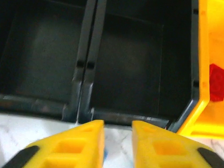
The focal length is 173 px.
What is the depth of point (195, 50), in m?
0.193
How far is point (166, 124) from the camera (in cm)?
20.5
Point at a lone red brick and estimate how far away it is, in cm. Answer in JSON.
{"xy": [218, 82], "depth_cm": 24.7}
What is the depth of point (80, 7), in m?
0.260
